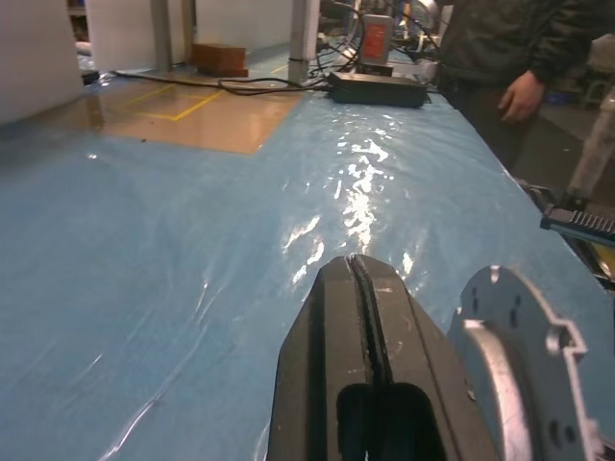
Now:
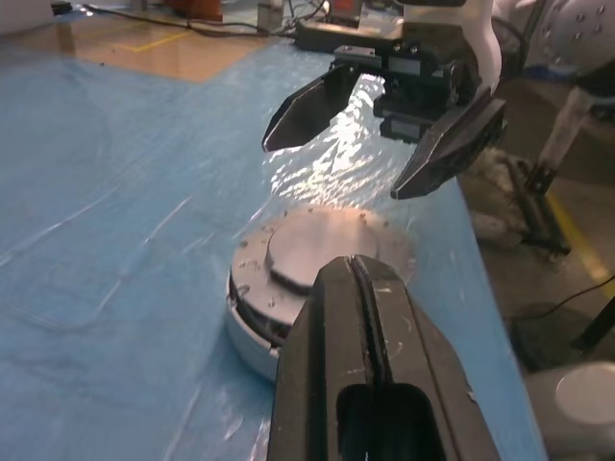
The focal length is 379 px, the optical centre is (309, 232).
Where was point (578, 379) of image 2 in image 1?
out of view
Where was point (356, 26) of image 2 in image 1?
[389, 73]
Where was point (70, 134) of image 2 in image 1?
[132, 242]
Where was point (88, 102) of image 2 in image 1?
[141, 192]
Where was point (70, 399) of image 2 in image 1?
out of view
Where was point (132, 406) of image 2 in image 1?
out of view
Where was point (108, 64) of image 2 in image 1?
[148, 140]
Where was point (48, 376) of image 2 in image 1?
out of view
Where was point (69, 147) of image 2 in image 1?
[136, 262]
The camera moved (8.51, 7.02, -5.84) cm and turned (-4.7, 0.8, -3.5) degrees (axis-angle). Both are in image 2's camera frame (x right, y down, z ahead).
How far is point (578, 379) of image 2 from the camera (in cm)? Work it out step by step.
In image 1: out of view, so can't triangulate
Depth by eye ≈ 34.6 cm
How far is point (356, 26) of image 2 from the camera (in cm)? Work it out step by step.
In image 1: (389, 73)
Lens distortion: small
With the camera's turn undone = (389, 73) rotated by (4.7, -0.8, 3.5) degrees = (397, 41)
Disparity in x = 397 - 356 = 41 px
Pixels from centre = 397 - 309 = 88 px
Depth = (focal length · move right - pixels from centre · move ahead) / disparity = (379 · 8.51 - 88 · (-5.84)) / 41 = (3225.29 - (-513.92)) / 41 = 3739.21 / 41 = 91.2 cm
